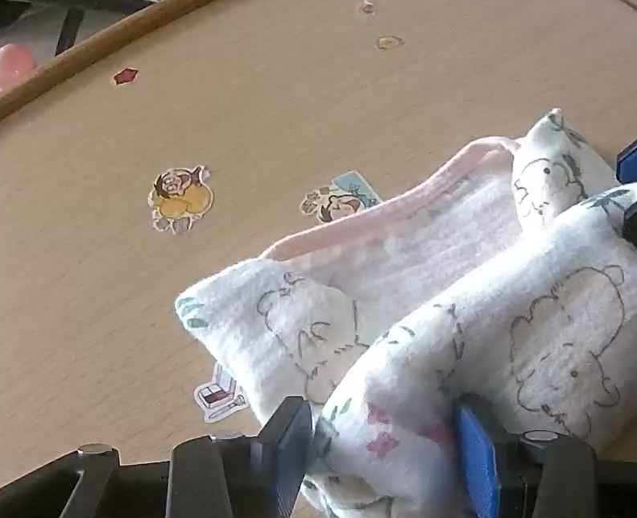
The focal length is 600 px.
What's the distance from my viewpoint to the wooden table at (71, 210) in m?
0.248
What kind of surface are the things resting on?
A light brown wooden tabletop
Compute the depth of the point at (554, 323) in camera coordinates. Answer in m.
0.151
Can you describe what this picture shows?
Dark gripper jaws with blue parts are at a white cloth printed with bear drawings and pink edging, lying on a wooden surface dotted with small stickers.
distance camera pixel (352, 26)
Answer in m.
0.304
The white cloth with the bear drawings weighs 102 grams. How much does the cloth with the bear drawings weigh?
The cloth weighs 102 grams.
